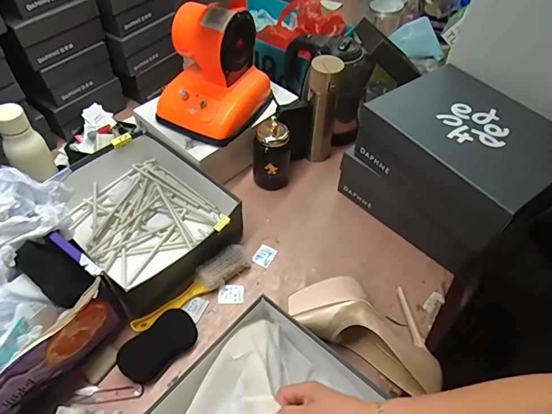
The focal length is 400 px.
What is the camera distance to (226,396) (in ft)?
1.792

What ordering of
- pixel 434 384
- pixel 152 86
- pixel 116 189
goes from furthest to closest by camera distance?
pixel 152 86, pixel 116 189, pixel 434 384

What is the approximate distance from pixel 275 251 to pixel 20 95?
1.993 ft

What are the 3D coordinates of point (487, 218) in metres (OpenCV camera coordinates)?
(0.303, 0.017, 0.577)

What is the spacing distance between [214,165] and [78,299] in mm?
374

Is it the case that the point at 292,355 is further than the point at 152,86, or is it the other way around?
the point at 152,86

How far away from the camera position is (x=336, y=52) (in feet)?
2.755

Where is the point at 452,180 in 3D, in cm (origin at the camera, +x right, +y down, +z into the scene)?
(27.5, -4.2, 62.7)

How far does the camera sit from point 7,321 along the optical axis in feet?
1.810

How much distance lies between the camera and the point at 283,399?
0.484 metres

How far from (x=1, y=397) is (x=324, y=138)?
73.5 cm

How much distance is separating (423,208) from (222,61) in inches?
18.08

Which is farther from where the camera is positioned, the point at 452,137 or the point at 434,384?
the point at 452,137

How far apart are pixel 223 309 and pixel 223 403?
0.192 meters

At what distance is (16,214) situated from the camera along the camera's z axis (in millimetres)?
617

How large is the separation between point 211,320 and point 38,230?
310 mm

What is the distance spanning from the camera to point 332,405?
0.449m

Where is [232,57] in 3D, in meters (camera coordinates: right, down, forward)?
(-0.084, -0.288, 0.776)

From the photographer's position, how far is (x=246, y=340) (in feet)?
1.816

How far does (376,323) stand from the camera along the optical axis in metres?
0.625

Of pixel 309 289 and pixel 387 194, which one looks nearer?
pixel 309 289

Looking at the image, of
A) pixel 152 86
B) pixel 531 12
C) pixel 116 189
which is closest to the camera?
pixel 531 12

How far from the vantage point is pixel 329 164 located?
93.1 cm
